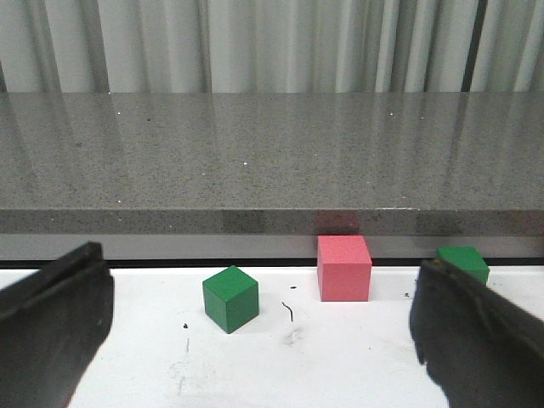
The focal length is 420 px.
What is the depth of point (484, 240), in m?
0.570
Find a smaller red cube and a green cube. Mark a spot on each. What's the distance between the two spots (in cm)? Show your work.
Smaller red cube: at (344, 263), depth ~ 49.9 cm
Green cube: at (231, 291), depth ~ 47.4 cm
Difference in the image plane ~ 13.5 cm
Depth difference = 49.9 - 47.4 = 2.5 cm
Straight-line distance = sqrt(difference in the image plane**2 + depth difference**2) = sqrt(13.5**2 + 2.5**2) = 13.7 cm
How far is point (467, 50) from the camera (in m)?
1.059
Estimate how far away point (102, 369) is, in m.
0.440
